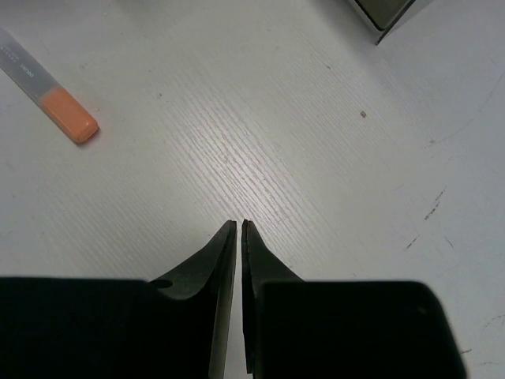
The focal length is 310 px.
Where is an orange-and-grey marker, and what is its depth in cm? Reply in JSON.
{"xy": [43, 88], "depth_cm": 24.3}
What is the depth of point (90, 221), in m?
0.250
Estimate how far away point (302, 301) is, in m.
0.033
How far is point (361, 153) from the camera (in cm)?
28.5
